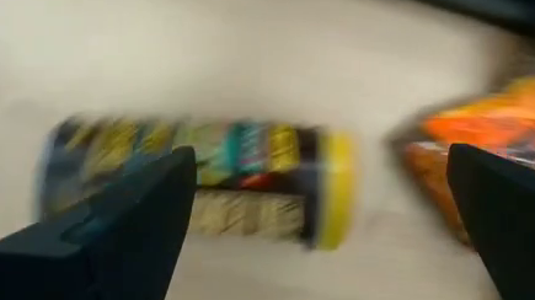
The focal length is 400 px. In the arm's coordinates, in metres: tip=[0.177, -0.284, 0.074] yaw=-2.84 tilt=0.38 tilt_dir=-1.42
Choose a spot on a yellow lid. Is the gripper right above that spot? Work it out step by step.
Yellow lid: pixel (337, 191)
Where the gripper would land: (296, 143)
Offset right in the image ≈ 0.016 m
Offset up in the image ≈ -0.019 m
Image right, in the arm's axes = (cos(yaw), sin(yaw)) = (cos(-2.84), sin(-2.84)) = (-0.955, -0.297)
Image up, in the arm's axes = (-sin(yaw), cos(yaw)) = (0.297, -0.955)
Move = offset right × image right + offset up × image up = 0.016 × (-0.955, -0.297) + (-0.019) × (0.297, -0.955) = (-0.021, 0.013) m
New position = tip + move = (0.177, -0.284) + (-0.021, 0.013) = (0.156, -0.271) m
Distance to move = √((-0.021)² + 0.013²) = 0.025 m
Lined up (within 0.02 m)? 0.025 ≥ 0.02, so no
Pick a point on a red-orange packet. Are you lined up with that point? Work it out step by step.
Red-orange packet: pixel (527, 142)
Where the gripper would land: (296, 143)
Offset right in the image ≈ 0.101 m
Offset up in the image ≈ 0.000 m
Image right, in the arm's axes = (cos(yaw), sin(yaw)) = (cos(-2.84), sin(-2.84)) = (-0.955, -0.297)
Image up, in the arm's axes = (-sin(yaw), cos(yaw)) = (0.297, -0.955)
Move = offset right × image right + offset up × image up = 0.101 × (-0.955, -0.297) + 0.000 × (0.297, -0.955) = (-0.096, -0.030) m
New position = tip + move = (0.177, -0.284) + (-0.096, -0.030) = (0.081, -0.314) m
Distance to move = √((-0.096)² + (-0.030)²) = 0.101 m
Lined up (within 0.02 m)? 0.101 ≥ 0.02, so no
